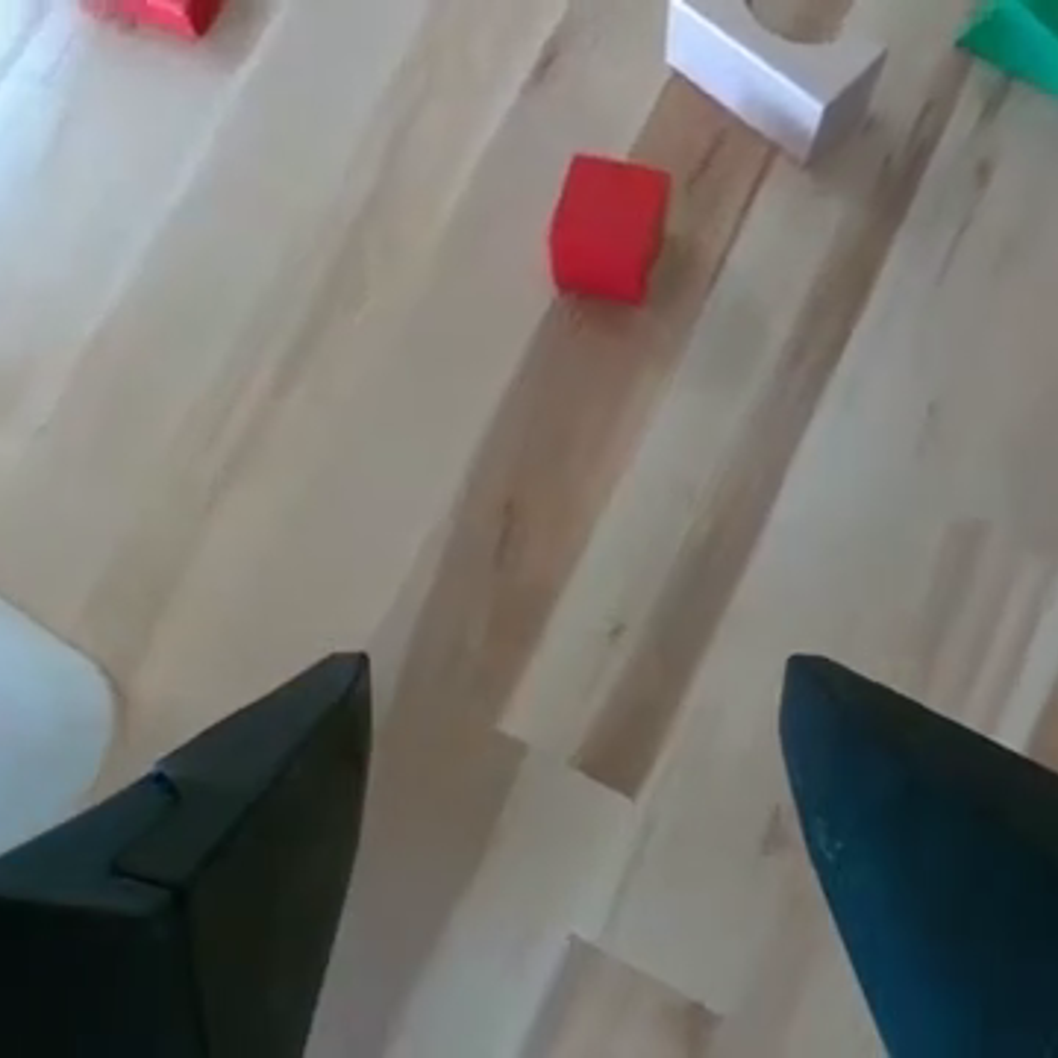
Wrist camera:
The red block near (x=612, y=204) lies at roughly 0.273 metres from the camera.
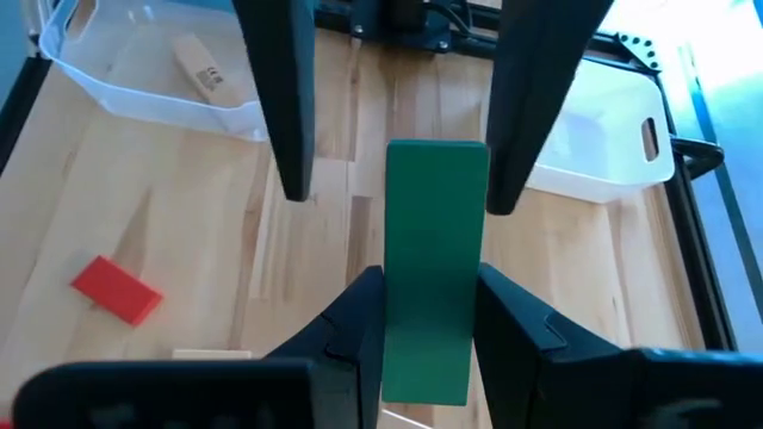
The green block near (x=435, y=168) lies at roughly 0.091 metres from the camera.
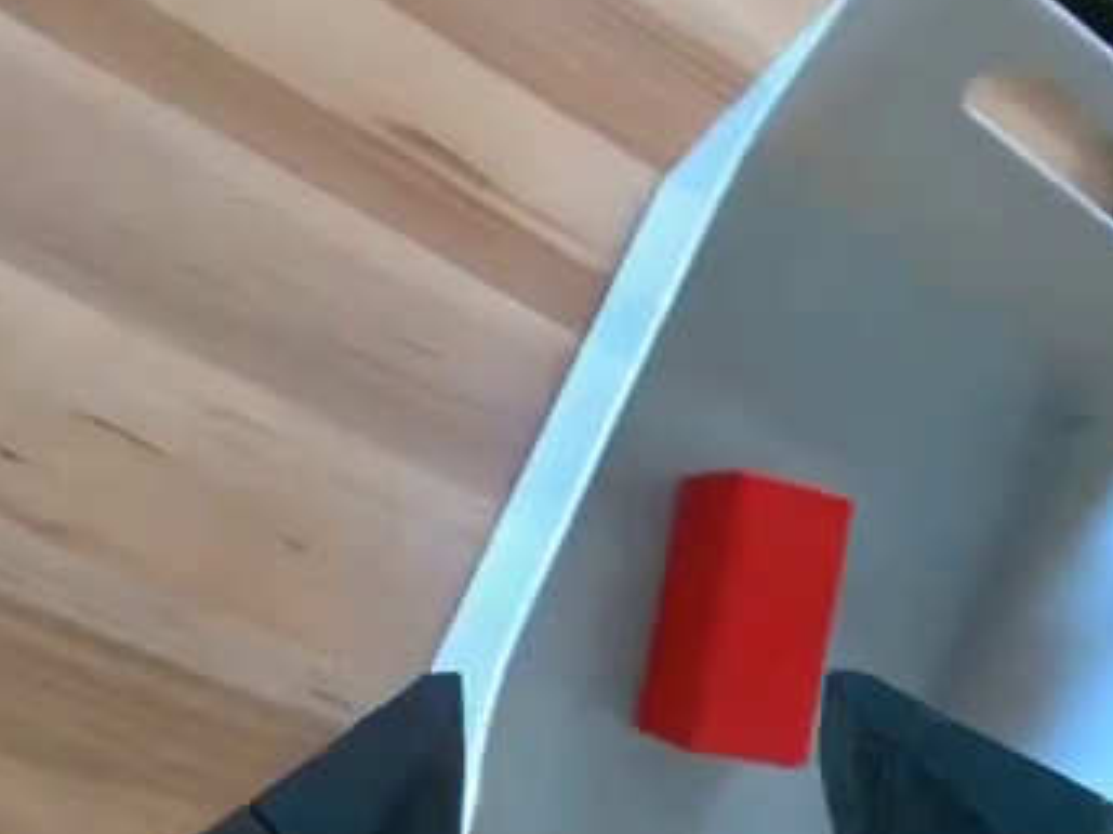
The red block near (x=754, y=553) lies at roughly 0.227 metres from the camera.
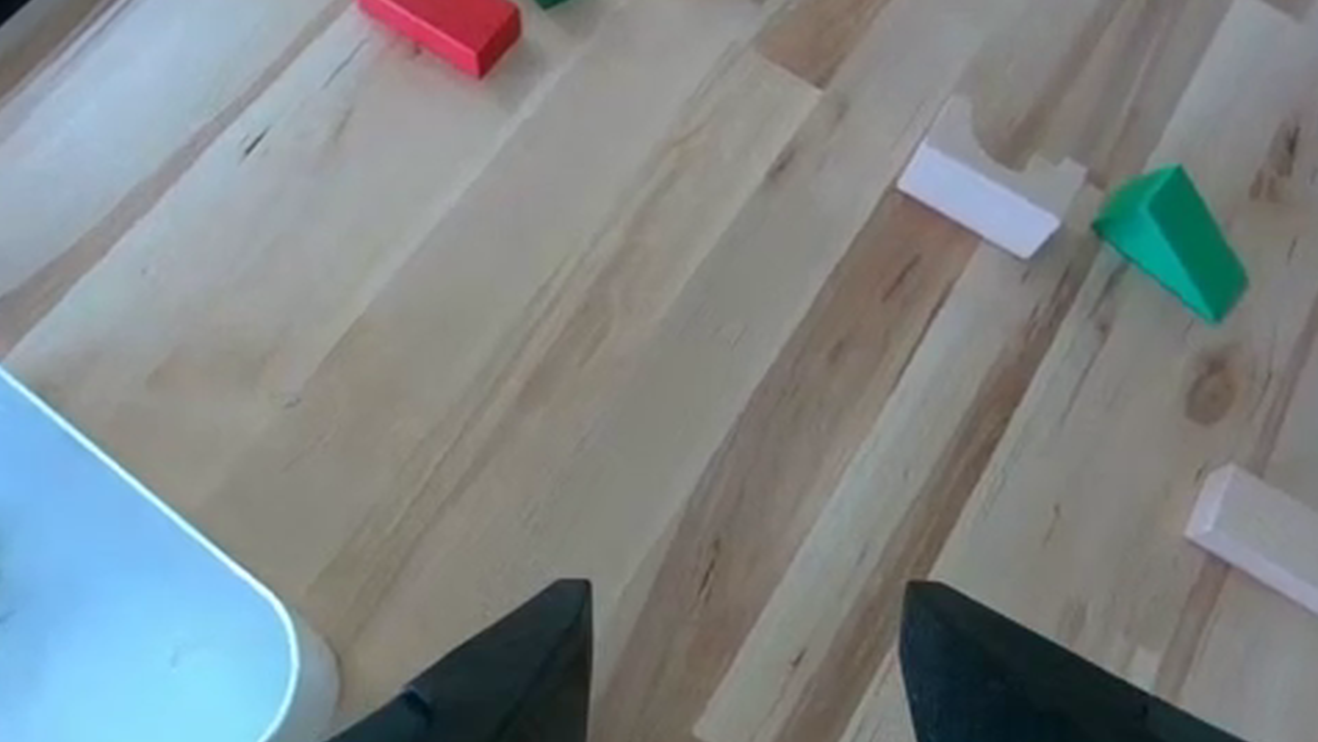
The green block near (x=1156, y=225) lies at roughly 0.351 metres from the camera.
